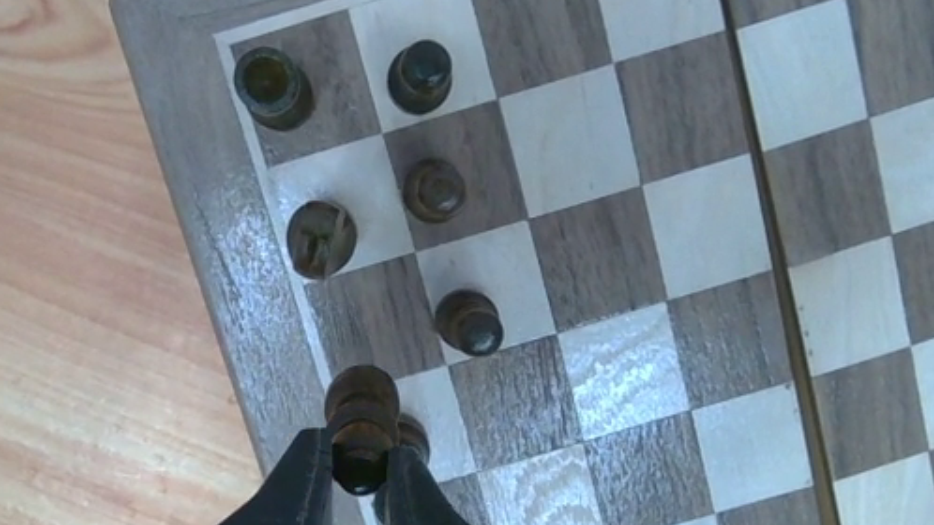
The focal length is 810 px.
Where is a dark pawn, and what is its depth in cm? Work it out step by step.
Pixel: (269, 77)
Edge pixels: (245, 107), (301, 70)
Apparent size = √((301 - 245)² + (107 - 70)²) = 67 px
Actual size ≈ 1.4 cm
Depth = focal length × actual size / apparent size = 810 × 1.4 / 67 = 16.9 cm
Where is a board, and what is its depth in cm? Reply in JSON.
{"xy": [760, 420], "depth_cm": 21.7}
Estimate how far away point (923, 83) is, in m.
0.20
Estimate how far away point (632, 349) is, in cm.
21.3
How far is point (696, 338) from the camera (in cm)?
21.2
